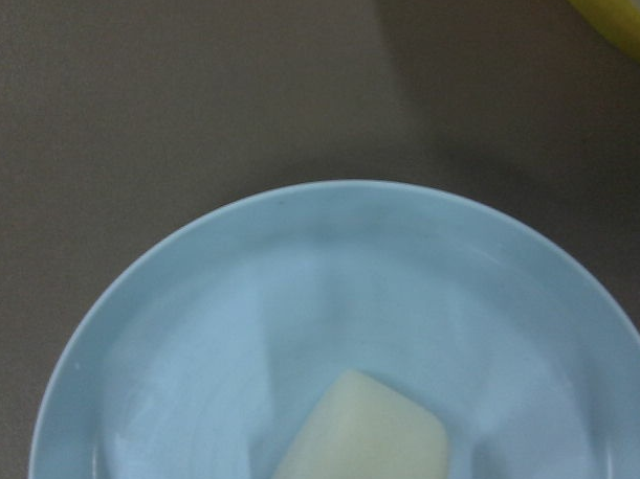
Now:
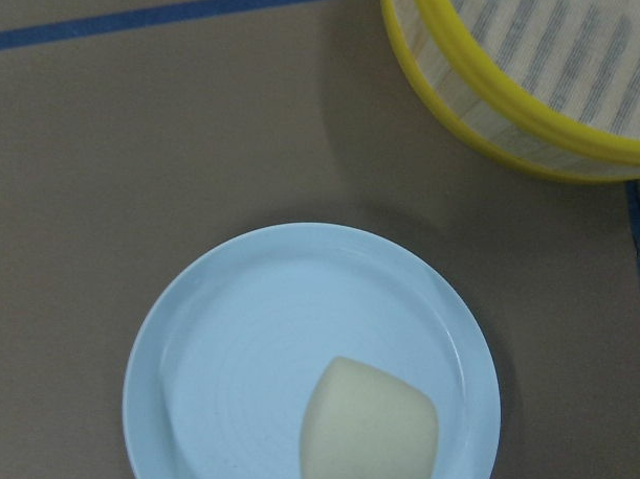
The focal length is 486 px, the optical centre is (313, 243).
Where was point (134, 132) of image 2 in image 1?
[54, 25]
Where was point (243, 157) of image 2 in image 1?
[239, 67]
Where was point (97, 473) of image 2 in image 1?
out of view
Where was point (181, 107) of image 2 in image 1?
out of view
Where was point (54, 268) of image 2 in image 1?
out of view
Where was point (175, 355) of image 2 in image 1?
[127, 401]
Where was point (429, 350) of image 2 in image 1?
[556, 399]
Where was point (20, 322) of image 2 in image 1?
out of view
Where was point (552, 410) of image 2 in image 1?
out of view
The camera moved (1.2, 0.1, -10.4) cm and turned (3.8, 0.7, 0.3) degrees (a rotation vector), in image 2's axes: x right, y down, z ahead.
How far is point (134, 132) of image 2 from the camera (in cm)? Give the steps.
In image 1: (54, 25)
Lens distortion: small
Without the rotation = (54, 25) rotated by (-3.8, -0.7, -0.3) degrees = (52, 63)
Disparity in x = 52 - 134 = -82 px
Pixels from centre = 52 - 313 = -261 px
Depth = (focal length × move right - pixels from centre × move ahead) / disparity = (486 × 1.2 - (-261) × (-10.4)) / (-82) = (583.2 - 2714.4) / (-82) = -2131.2 / (-82) = 26.0 cm
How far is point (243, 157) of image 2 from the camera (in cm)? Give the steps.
In image 1: (239, 67)
Lens distortion: small
Without the rotation = (239, 67) rotated by (-3.8, -0.7, -0.3) degrees = (234, 103)
Disparity in y = 103 - 157 = -54 px
Pixels from centre = 103 - 243 = -140 px
Depth = (focal length × move down - pixels from centre × move ahead) / disparity = (486 × 0.1 - (-140) × (-10.4)) / (-54) = (48.6 - 1456) / (-54) = -1407.4 / (-54) = 26.1 cm
